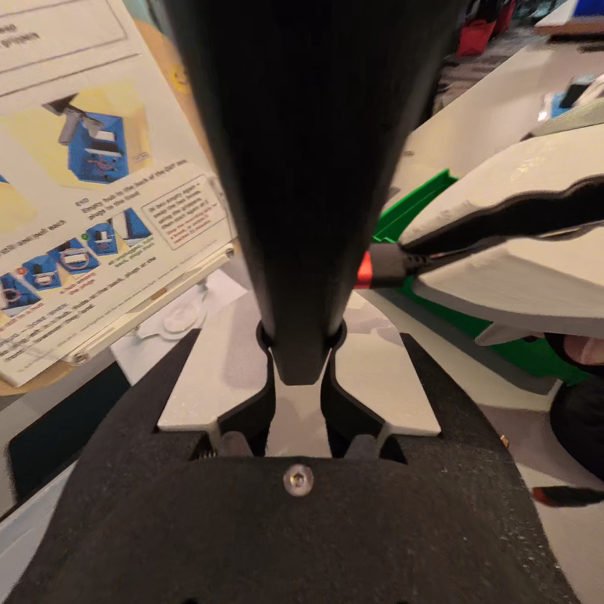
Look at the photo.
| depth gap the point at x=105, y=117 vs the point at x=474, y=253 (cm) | 16.7 |
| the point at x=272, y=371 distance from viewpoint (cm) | 7.7 |
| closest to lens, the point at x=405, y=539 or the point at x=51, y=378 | point at x=405, y=539 |
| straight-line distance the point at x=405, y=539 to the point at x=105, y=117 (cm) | 34.4 |
